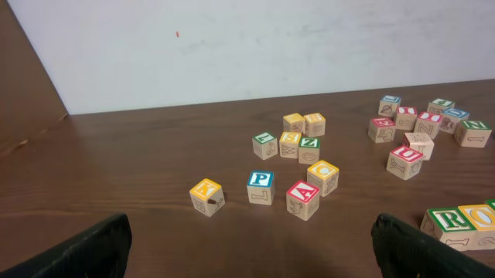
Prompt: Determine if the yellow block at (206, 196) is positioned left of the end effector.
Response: yes

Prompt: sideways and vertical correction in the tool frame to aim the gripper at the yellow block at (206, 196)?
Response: You'd move 0.051 metres left and 0.123 metres down.

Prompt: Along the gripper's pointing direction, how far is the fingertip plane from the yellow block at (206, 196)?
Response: I'd say 0.171 metres.

